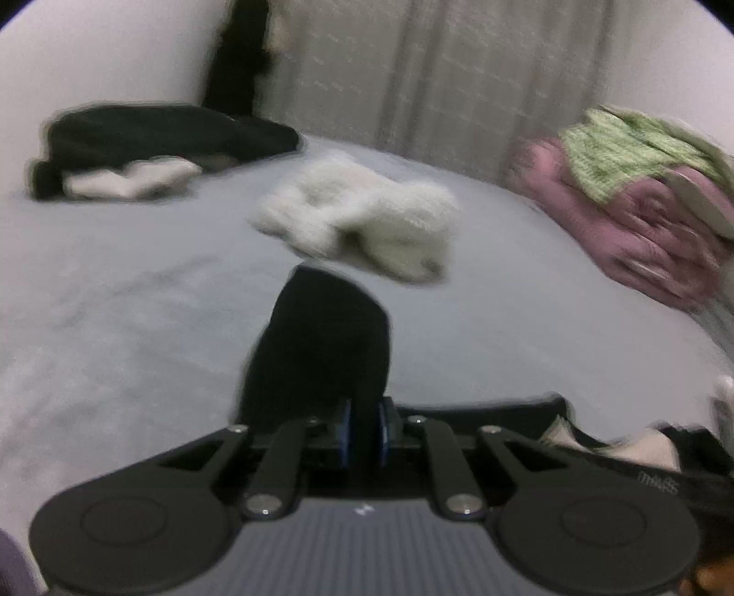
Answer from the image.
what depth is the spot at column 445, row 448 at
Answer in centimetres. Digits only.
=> 8.7
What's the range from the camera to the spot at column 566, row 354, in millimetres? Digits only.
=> 369
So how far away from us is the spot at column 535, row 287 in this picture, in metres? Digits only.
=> 0.510
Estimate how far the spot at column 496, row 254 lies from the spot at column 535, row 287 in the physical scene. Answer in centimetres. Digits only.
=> 10.7
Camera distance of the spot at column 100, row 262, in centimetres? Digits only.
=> 30.3
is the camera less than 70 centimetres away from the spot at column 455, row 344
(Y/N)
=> Y
